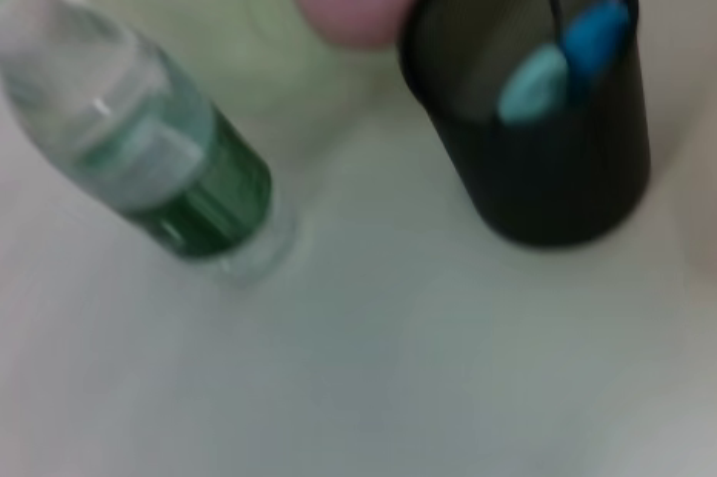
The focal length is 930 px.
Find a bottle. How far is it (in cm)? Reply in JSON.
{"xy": [99, 99], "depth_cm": 31.9}
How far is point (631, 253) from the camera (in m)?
0.38
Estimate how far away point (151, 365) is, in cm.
41.7
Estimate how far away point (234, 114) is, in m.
0.46
